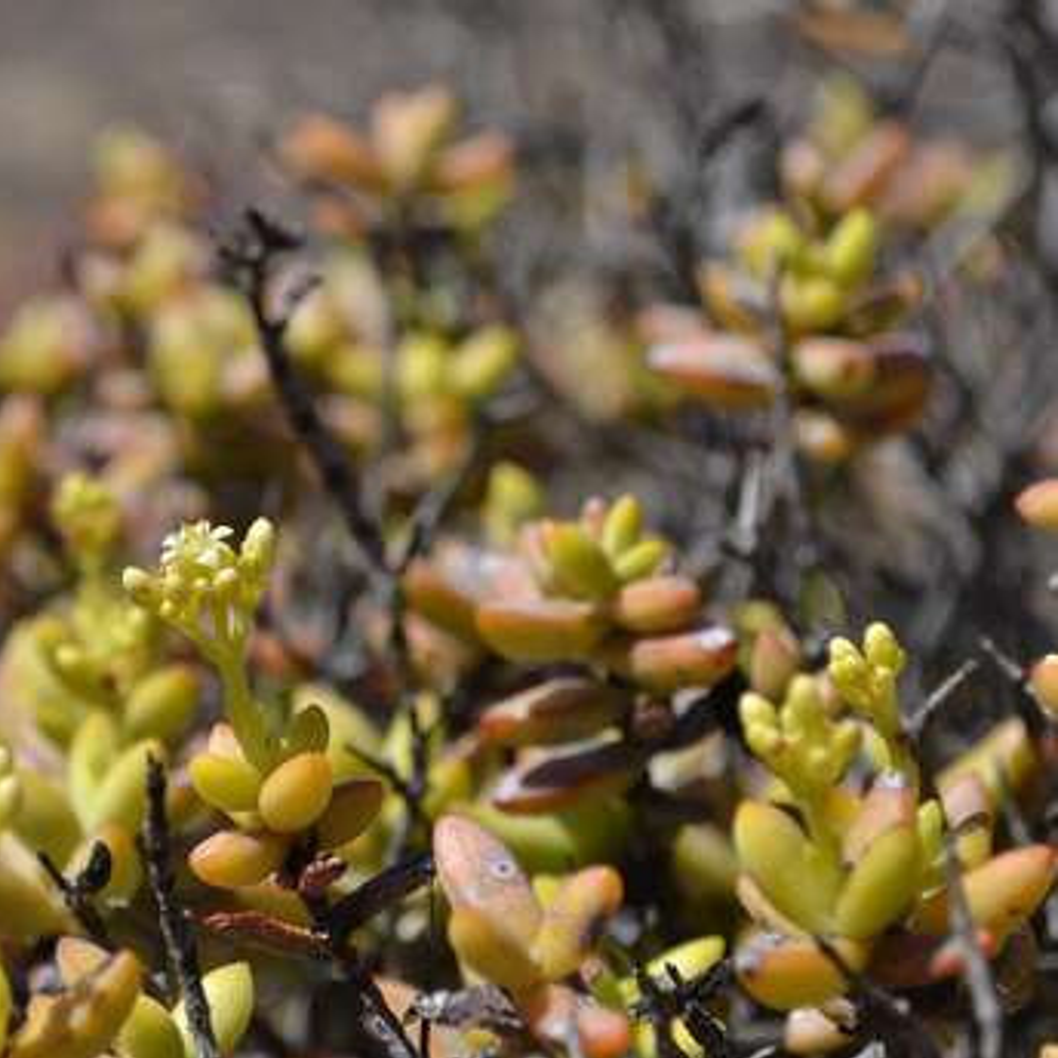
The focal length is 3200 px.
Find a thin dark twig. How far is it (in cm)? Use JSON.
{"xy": [293, 389], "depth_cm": 38.2}
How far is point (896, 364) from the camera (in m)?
0.383
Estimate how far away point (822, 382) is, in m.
0.384
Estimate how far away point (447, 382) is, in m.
0.465
